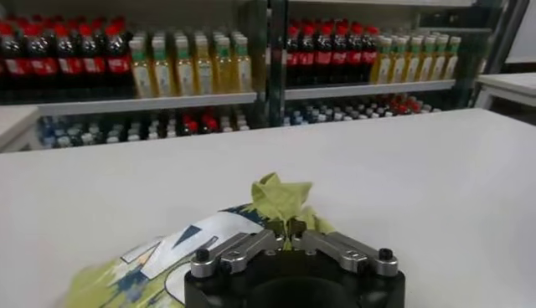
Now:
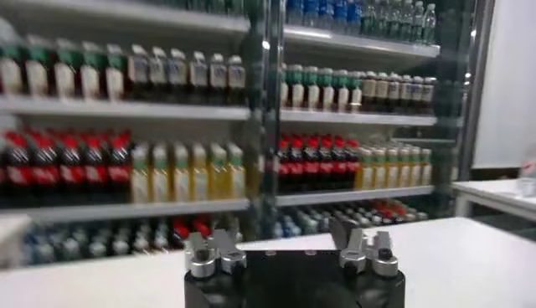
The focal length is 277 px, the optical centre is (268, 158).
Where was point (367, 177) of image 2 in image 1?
[384, 70]
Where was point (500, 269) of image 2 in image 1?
[505, 157]
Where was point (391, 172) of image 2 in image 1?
[411, 64]
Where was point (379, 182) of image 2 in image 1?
[397, 76]
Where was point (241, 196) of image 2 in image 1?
[248, 89]
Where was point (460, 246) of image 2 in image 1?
[469, 136]
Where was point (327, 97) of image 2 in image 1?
out of view
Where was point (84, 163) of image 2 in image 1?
[79, 54]
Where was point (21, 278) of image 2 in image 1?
[36, 159]
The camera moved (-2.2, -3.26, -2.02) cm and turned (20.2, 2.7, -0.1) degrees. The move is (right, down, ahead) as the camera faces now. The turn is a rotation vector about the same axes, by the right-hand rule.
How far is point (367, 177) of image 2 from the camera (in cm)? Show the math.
Same point in image 1: (384, 70)
Lens distortion: small
With the camera's turn undone = (384, 70) rotated by (-20.2, -2.7, 0.1) degrees = (364, 171)
Disparity in y = 171 - 177 = -6 px, too small to triangulate
Estimated depth ≈ 131.1 cm
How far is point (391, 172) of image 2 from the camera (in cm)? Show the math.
Same point in image 1: (411, 64)
Lens distortion: small
With the camera's turn undone = (411, 64) rotated by (-20.2, -2.7, 0.1) degrees = (388, 166)
Disparity in y = 166 - 172 = -6 px, too small to triangulate
Estimated depth ≈ 135.0 cm
